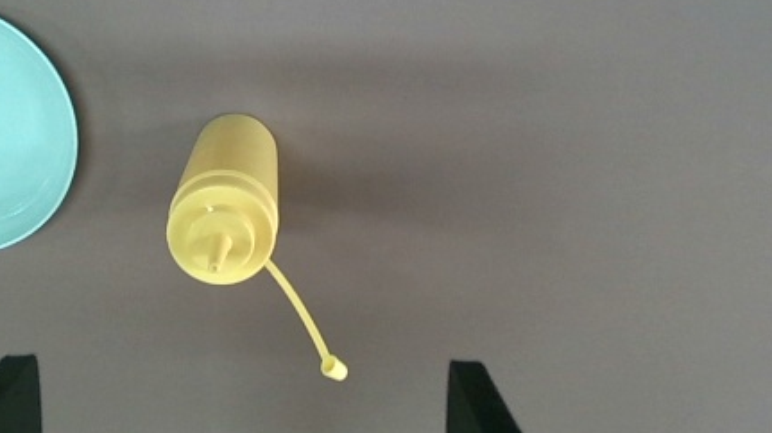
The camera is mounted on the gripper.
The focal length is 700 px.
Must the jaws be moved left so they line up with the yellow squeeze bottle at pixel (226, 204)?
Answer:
yes
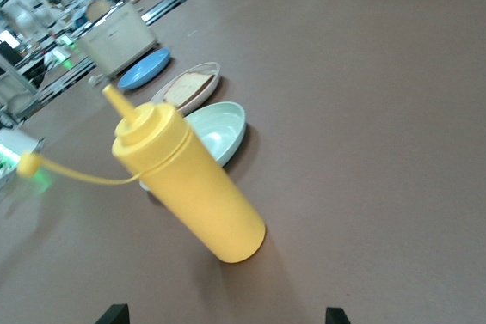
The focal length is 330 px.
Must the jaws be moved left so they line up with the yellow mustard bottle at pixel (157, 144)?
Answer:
yes
